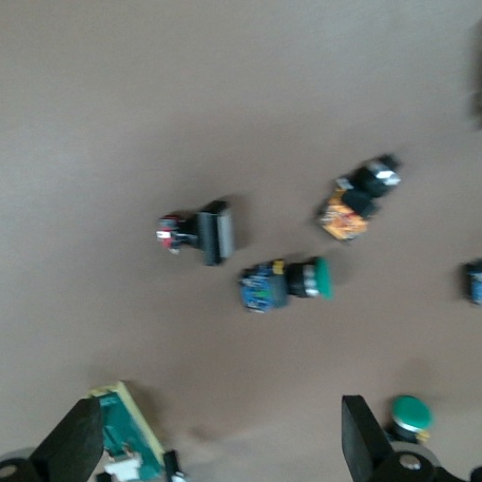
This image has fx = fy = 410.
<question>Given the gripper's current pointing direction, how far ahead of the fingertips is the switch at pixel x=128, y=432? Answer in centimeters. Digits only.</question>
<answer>26.0</answer>
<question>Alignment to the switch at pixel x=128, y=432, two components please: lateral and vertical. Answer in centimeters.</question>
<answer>left: 11.8; down: 16.4</answer>
